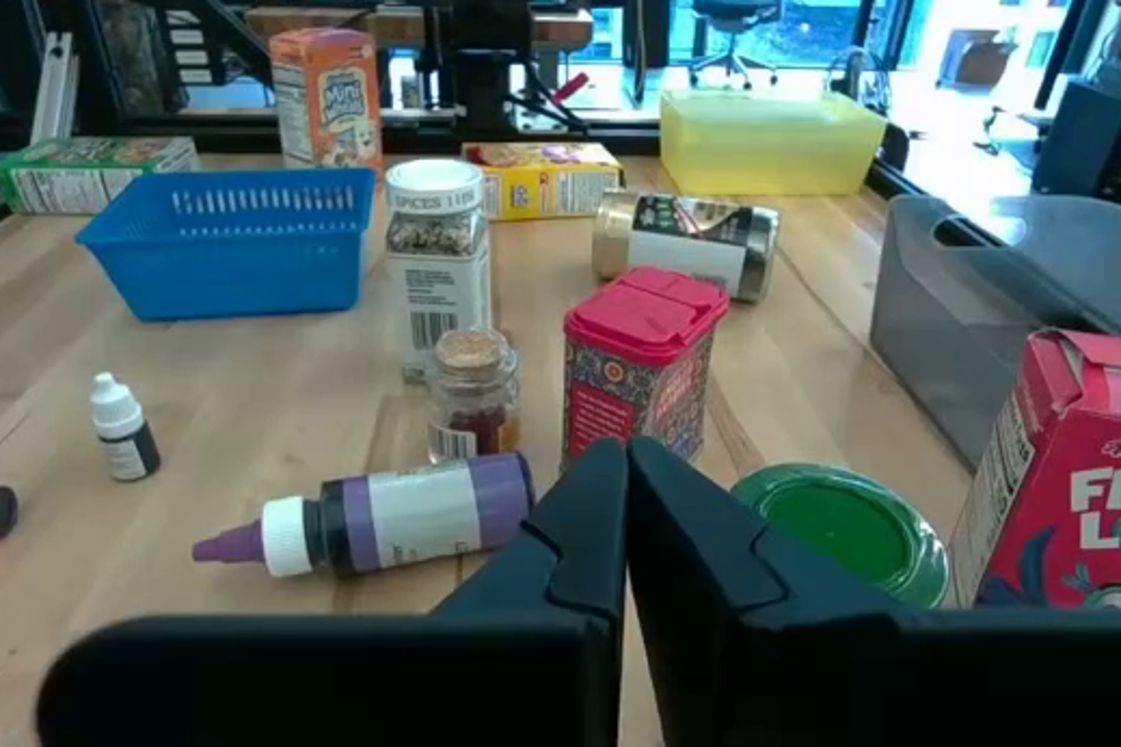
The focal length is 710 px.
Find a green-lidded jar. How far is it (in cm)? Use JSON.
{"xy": [832, 519], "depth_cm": 14.6}
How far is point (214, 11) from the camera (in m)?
0.62
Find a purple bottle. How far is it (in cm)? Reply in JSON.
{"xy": [392, 508], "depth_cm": 24.9}
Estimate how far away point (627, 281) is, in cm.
29.3
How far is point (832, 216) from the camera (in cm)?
59.2
